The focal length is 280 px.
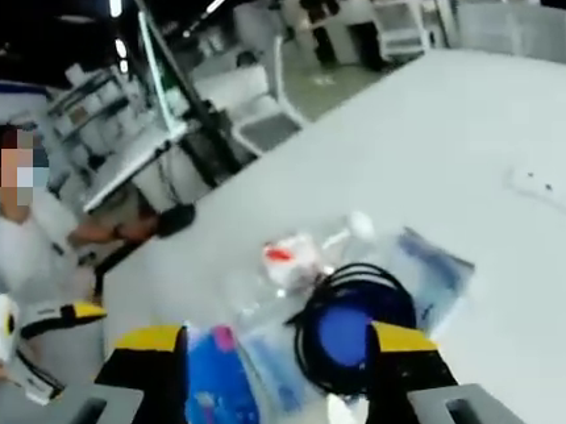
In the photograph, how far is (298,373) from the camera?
21.6 cm

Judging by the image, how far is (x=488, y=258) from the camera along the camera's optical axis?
224 mm

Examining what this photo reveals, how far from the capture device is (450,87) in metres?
0.509

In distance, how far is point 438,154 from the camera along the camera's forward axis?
368 mm

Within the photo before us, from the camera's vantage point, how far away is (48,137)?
2814 mm

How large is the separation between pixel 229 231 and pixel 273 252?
17.4 cm

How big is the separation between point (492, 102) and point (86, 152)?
4412 mm

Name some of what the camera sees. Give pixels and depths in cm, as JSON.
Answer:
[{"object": "tissue pack", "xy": [220, 381], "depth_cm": 23.7}]

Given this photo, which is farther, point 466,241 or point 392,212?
point 392,212

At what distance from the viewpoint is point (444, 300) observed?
20.8 centimetres

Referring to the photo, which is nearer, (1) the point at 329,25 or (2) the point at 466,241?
(2) the point at 466,241

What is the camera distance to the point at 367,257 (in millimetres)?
292

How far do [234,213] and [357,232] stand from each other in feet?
0.806

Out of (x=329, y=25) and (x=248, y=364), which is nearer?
(x=248, y=364)

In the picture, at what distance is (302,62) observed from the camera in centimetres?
368.6

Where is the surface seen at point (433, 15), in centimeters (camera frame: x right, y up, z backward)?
(163.4, 204.8, -208.5)

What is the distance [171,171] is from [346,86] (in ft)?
7.381

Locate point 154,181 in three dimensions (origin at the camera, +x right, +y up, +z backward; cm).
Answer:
(-85.7, 20.3, -172.3)
